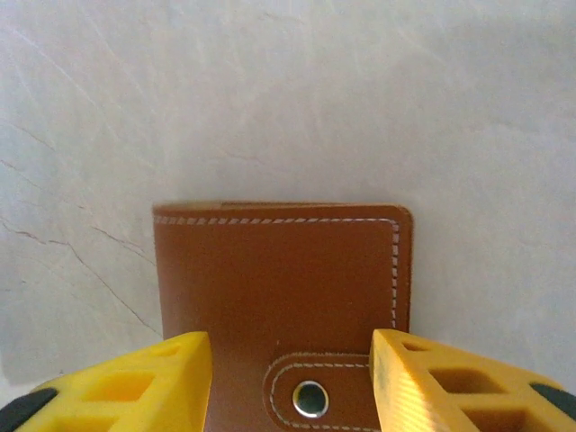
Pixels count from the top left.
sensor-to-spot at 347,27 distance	9.6 cm
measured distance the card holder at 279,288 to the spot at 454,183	5.5 cm
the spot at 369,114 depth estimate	9.8 cm
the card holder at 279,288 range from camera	9.6 cm
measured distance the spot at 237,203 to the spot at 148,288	5.2 cm
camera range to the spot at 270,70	10.4 cm
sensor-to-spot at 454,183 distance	9.5 cm
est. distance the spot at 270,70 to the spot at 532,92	6.9 cm
